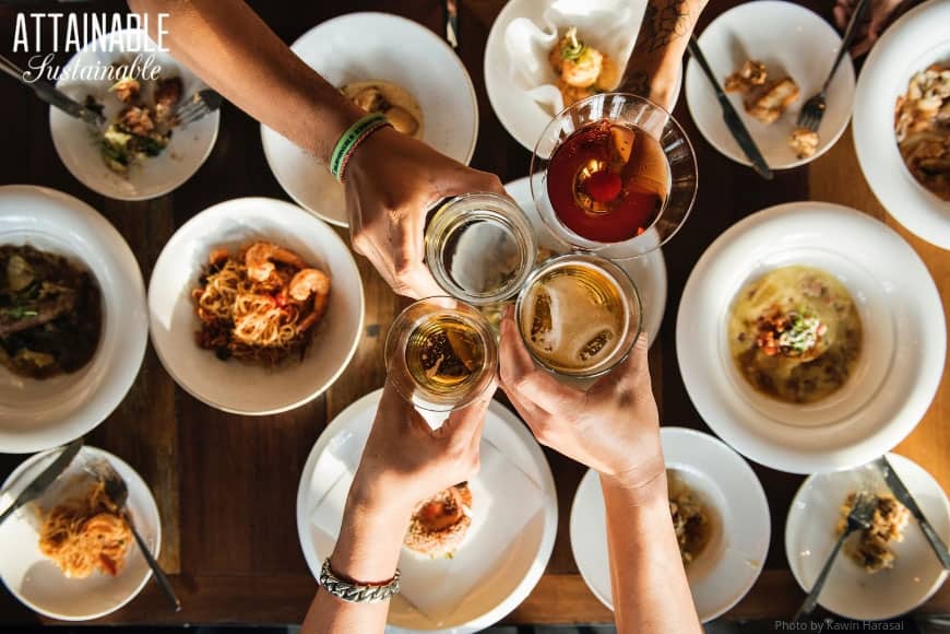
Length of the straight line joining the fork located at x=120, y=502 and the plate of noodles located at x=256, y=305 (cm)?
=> 26.0 centimetres
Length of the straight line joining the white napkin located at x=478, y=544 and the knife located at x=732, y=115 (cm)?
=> 51.6 centimetres
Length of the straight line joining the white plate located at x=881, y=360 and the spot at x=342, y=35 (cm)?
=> 63.7 centimetres
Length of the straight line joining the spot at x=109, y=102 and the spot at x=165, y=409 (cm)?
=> 33.3 centimetres
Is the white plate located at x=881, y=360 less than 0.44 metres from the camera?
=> No
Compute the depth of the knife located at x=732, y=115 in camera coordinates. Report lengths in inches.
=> 35.2 inches
